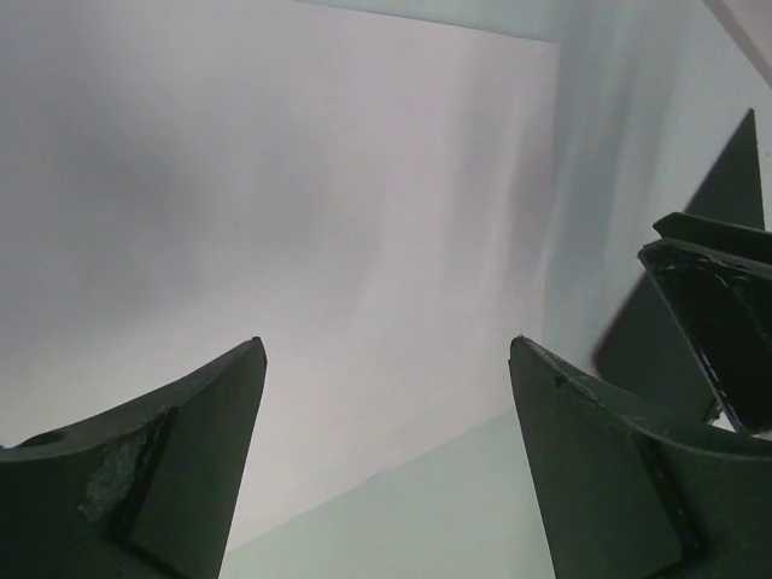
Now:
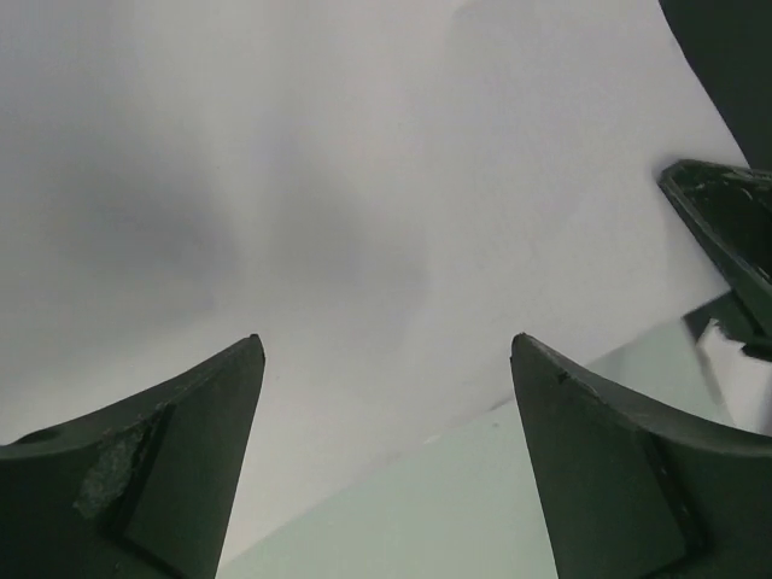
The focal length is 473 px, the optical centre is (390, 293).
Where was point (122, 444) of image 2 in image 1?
on the gripper
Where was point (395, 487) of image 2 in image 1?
out of view
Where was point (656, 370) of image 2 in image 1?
hidden
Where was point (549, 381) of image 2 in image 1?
on the gripper
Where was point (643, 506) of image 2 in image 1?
on the gripper
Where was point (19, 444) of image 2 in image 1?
on the gripper
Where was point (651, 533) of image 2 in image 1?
on the gripper
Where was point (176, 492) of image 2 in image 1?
on the gripper
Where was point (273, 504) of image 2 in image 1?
out of view
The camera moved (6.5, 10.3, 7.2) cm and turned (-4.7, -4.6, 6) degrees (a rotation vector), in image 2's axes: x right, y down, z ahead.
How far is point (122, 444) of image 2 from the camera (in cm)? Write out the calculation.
In image 1: it moves with the camera, so can't triangulate
Depth by eye ≈ 7.3 cm
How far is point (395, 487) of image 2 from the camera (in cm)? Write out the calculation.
In image 1: out of view, so can't triangulate
Depth by eye ≈ 24.0 cm
